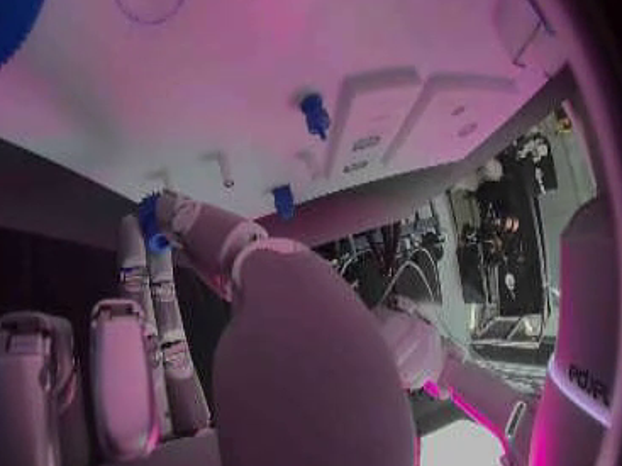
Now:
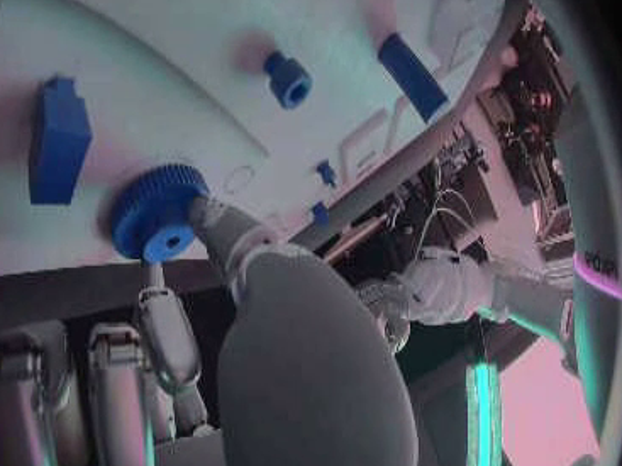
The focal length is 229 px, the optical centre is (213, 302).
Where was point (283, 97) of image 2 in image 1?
moved
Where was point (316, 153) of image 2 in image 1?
[310, 64]
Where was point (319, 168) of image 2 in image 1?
[306, 105]
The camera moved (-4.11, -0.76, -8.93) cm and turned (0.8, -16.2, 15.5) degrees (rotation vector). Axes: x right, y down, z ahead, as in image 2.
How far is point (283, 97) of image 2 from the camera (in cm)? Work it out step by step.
In image 1: it moved, so can't triangulate
Estimated depth ≈ 6.4 cm
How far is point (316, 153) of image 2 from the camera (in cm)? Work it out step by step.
In image 1: (310, 64)
Lens distortion: too large to triangulate
Estimated depth ≈ 16.2 cm
